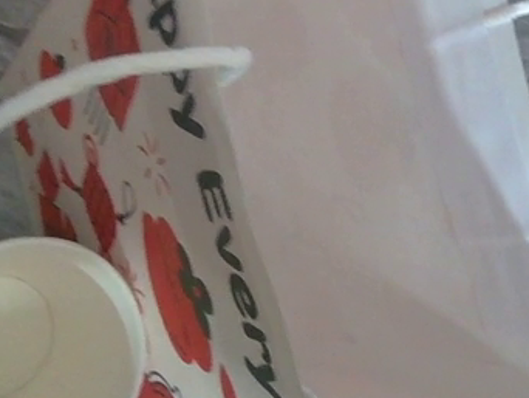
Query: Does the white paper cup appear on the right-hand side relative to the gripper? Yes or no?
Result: no
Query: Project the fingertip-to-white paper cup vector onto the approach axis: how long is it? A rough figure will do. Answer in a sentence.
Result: Depth-wise, along the approach, the white paper cup lies in front of the fingers by 17 cm.
